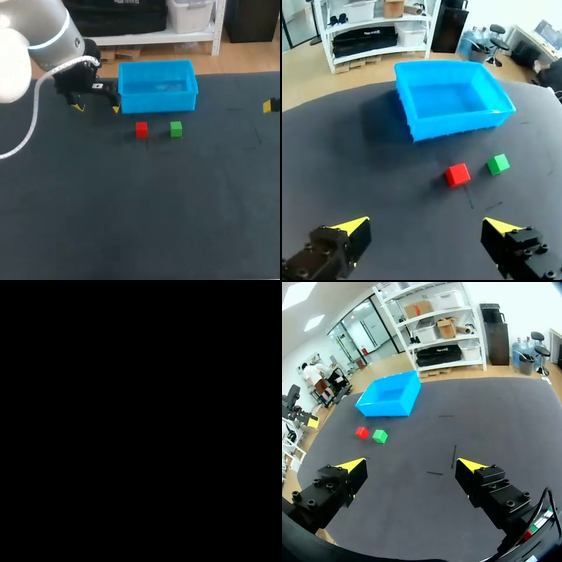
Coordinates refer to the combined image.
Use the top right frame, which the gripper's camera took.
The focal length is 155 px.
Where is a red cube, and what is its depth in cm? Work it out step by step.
Location: (458, 175)
Edge pixels: (454, 165), (460, 185)
Apparent size = sqrt((460 - 454)^2 + (185 - 165)^2) = 21 px
Actual size: about 3.4 cm
Depth = focal length * actual size / apparent size = 155 * 3.4 / 21 = 25.1 cm
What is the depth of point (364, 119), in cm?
29.8
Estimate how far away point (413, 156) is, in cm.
28.3
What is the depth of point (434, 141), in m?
0.300
